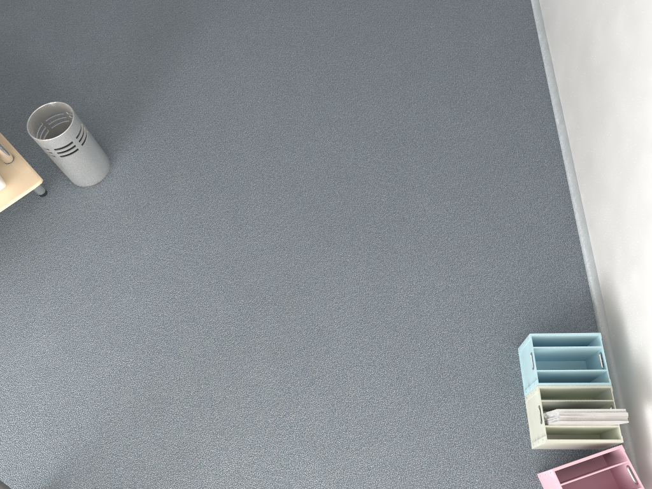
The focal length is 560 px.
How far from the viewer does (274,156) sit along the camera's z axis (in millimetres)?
2695

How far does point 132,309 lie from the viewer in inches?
94.7

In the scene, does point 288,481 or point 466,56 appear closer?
point 288,481

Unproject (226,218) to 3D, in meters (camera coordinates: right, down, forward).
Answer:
(-0.45, -0.12, 2.57)

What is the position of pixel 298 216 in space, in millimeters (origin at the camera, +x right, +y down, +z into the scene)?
(-125, -125, 2539)

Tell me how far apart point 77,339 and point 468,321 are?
161cm

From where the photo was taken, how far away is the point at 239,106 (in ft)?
9.36

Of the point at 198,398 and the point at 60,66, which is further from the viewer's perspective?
the point at 60,66

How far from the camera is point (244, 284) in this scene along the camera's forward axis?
2414 mm

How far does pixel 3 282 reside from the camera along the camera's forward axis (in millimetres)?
2519

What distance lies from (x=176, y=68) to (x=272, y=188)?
37.6 inches

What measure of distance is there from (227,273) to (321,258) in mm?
413

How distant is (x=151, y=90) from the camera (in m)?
2.95

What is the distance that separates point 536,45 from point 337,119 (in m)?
1.09

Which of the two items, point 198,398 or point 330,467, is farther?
point 198,398

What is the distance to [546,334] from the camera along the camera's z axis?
2.02 metres

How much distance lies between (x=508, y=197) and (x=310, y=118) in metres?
1.02

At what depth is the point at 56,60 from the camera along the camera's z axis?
10.2ft

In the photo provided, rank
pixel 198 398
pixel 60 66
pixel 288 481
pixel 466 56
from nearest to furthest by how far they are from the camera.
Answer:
pixel 288 481 → pixel 198 398 → pixel 466 56 → pixel 60 66

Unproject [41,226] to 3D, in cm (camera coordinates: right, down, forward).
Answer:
(-133, -8, 263)

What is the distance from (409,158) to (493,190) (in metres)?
0.41

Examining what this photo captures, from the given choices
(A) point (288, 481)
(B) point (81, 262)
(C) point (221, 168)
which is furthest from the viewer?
(C) point (221, 168)

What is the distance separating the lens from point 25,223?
8.69 ft
